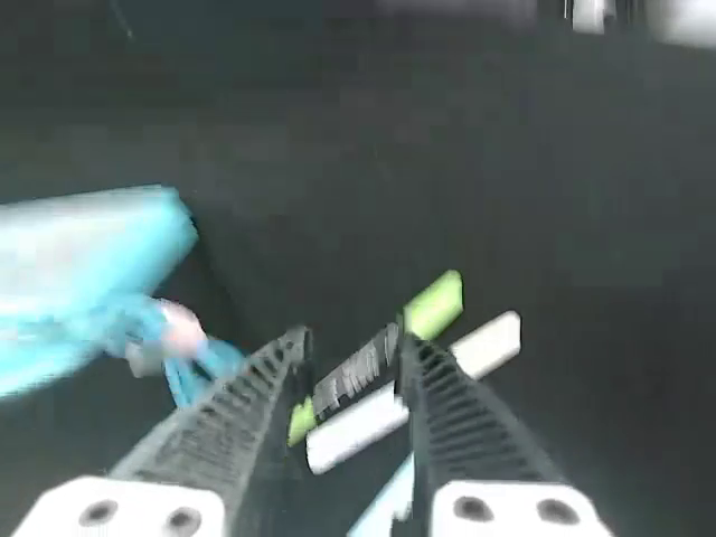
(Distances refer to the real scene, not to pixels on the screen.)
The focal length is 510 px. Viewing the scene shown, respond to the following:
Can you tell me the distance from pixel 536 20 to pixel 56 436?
0.428m

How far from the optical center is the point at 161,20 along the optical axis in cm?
39.3

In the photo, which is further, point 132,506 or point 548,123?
point 548,123

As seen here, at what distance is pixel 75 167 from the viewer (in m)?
0.357

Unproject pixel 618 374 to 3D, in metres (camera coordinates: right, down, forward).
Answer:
(0.157, 0.066, 0.300)

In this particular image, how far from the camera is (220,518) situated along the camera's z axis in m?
0.072

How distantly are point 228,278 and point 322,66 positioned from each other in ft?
0.561

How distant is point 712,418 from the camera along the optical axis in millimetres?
290

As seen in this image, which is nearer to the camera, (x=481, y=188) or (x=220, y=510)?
(x=220, y=510)

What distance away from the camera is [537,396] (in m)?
0.298

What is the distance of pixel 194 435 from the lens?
0.090m

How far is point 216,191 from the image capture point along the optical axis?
347mm

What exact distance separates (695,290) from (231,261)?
0.291 metres

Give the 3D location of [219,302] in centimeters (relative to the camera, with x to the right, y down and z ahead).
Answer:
(-8.4, 2.6, 32.3)

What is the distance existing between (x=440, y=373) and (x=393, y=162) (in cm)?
25.7

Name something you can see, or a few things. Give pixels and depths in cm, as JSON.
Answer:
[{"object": "slanting black marker", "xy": [358, 375], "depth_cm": 30.5}, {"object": "white pen", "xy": [481, 341], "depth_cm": 30.8}]

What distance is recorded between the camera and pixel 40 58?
388mm
